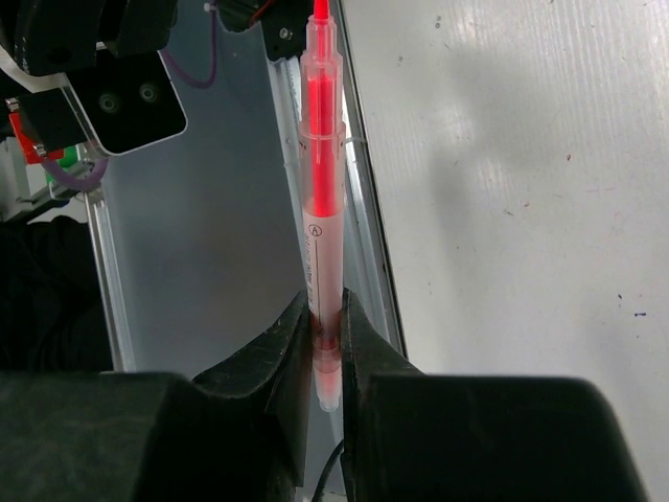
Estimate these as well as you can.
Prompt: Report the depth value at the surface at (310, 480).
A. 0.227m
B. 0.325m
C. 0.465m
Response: C

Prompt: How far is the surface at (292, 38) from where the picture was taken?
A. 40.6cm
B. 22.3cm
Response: A

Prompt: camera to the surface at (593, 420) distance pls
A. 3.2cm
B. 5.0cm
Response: A

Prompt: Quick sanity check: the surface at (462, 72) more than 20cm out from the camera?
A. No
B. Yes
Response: B

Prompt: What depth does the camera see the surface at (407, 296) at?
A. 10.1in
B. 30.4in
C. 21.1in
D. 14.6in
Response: D

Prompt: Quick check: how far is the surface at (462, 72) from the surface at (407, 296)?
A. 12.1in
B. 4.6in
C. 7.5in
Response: C

